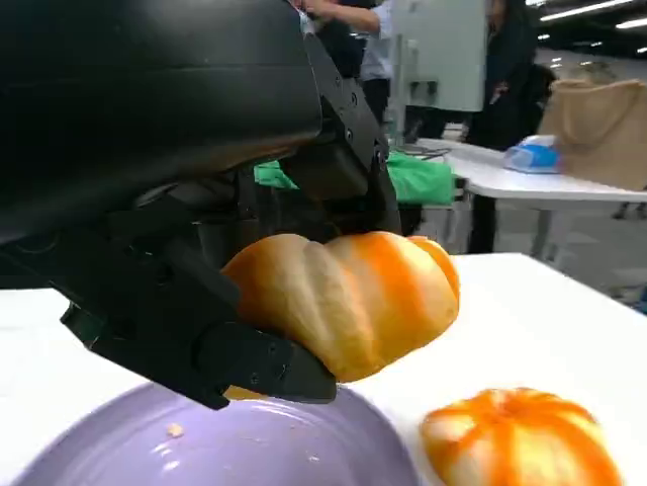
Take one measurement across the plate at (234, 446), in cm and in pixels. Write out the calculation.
Physical size ≈ 17.4 cm
Edges: (63, 434), (396, 434)
Size in pixels = 396 - 63 = 333 px
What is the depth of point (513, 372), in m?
0.331
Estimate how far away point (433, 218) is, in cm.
73.8
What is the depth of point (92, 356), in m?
0.319
